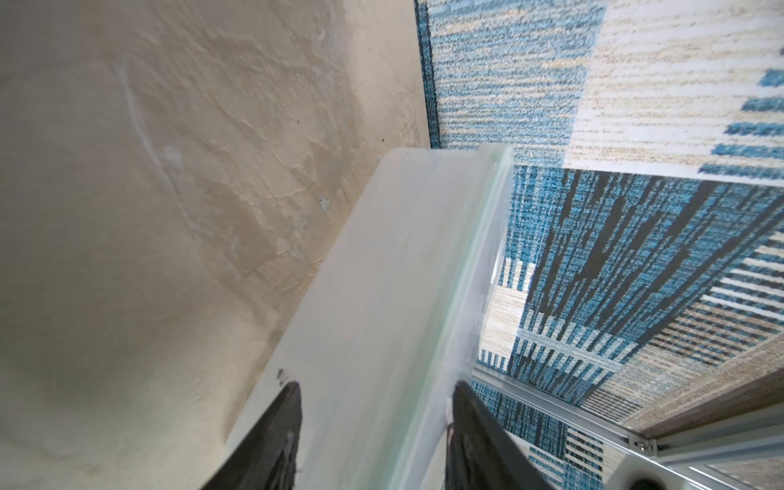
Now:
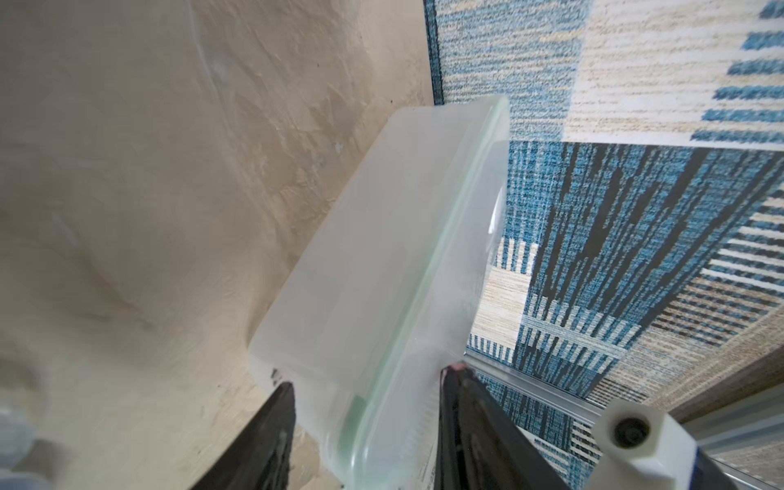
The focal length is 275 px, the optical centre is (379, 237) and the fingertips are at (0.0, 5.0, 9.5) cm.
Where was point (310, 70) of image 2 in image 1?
[288, 128]
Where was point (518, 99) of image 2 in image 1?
[517, 124]
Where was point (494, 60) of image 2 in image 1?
[492, 84]
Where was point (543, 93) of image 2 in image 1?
[544, 119]
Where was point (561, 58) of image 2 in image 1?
[564, 85]
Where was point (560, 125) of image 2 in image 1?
[562, 151]
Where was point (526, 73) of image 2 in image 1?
[526, 98]
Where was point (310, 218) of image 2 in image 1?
[294, 286]
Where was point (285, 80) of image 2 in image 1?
[258, 147]
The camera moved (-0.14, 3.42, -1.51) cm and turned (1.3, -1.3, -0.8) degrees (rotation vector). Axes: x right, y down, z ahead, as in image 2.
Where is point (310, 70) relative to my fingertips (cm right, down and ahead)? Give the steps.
Same point in image 1: (288, 128)
Lens distortion: small
Without the rotation = (288, 128) rotated by (-1.3, 1.3, 0.8) degrees = (297, 135)
Shift in y = 135 - 70 = 65 px
Pixels from centre = 135 - 237 = -102 px
Depth = (focal length · move down - pixels from centre · move ahead) / shift = (275 · 3.42 - (-102) · (-1.51)) / 65 = (940.5 - 154.02) / 65 = 786.48 / 65 = 12.1 cm
Right of the camera ≈ -3.0 cm
Down from the camera ≈ -6.9 cm
Offset = (right, down, depth) - fingertips = (-3.0, -6.9, 12.1) - (0.0, 5.0, 9.5) = (-3.0, -11.9, 2.6) cm
Between the fingers? no
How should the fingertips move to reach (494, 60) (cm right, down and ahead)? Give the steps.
Same point in image 1: (492, 84)
Lens distortion: small
Without the rotation = (492, 84) rotated by (-1.3, 1.3, 0.8) degrees = (500, 92)
Shift in y = 92 - 60 = 32 px
Pixels from centre = 92 - 237 = -145 px
Depth = (focal length · move down - pixels from centre · move ahead) / shift = (275 · 3.42 - (-145) · (-1.51)) / 32 = (940.5 - 218.95) / 32 = 721.55 / 32 = 22.5 cm
Right of the camera ≈ 9.5 cm
Down from the camera ≈ -13.6 cm
Offset = (right, down, depth) - fingertips = (9.5, -13.6, 22.5) - (0.0, 5.0, 9.5) = (9.5, -18.6, 13.0) cm
Between the fingers? no
